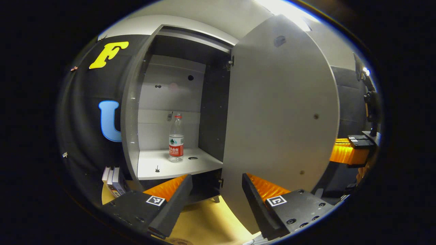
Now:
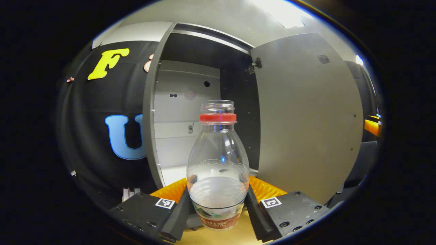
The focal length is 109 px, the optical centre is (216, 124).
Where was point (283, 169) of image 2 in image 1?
[242, 164]
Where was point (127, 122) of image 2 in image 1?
[118, 107]
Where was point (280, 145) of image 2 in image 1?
[241, 140]
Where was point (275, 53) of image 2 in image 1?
[251, 51]
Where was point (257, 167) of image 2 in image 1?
[222, 159]
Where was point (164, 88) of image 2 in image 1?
[150, 80]
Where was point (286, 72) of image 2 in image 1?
[257, 70]
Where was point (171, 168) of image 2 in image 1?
[147, 151]
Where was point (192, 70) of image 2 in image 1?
[179, 65]
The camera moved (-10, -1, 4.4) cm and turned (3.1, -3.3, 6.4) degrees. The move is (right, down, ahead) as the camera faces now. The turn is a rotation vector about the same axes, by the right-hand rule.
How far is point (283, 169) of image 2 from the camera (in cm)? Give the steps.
Match in image 1: (242, 164)
Lens distortion: too large to triangulate
Estimated depth ≈ 28.9 cm
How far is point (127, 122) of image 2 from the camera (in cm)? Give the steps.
Match in image 1: (118, 107)
Lens distortion: too large to triangulate
Estimated depth ≈ 46.4 cm
